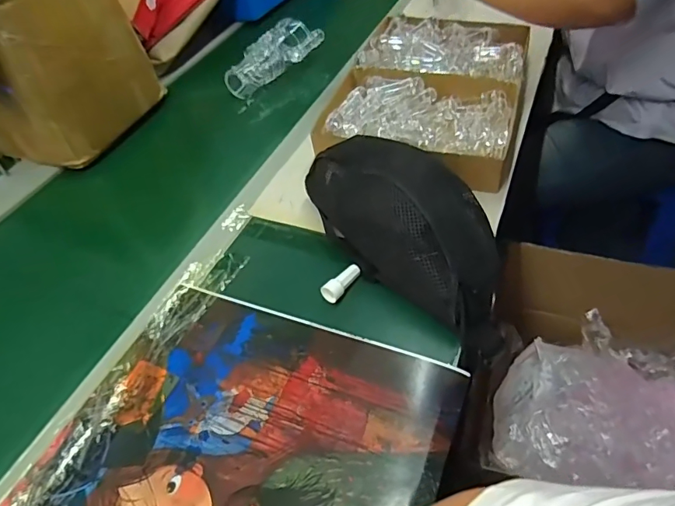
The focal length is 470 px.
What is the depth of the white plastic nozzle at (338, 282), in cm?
51.7
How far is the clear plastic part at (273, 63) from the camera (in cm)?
83.8
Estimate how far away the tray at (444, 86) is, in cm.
72.1
